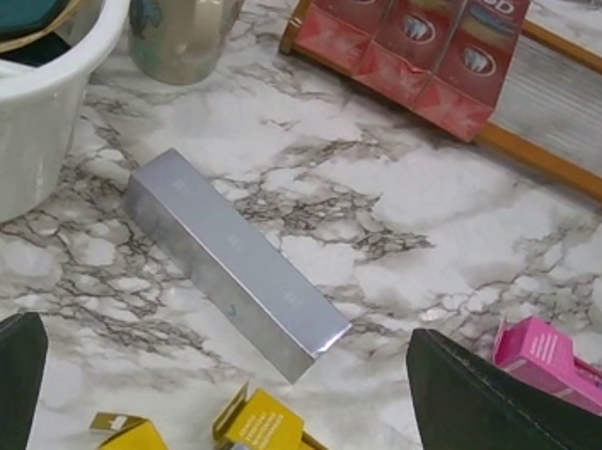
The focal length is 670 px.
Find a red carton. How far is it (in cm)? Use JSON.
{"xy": [457, 99], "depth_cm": 52.5}
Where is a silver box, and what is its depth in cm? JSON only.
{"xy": [219, 251], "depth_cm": 42.0}
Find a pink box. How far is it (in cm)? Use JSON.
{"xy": [534, 350], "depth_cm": 46.0}
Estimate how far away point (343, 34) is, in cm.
53.0
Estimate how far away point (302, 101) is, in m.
0.561
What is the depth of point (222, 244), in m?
0.424
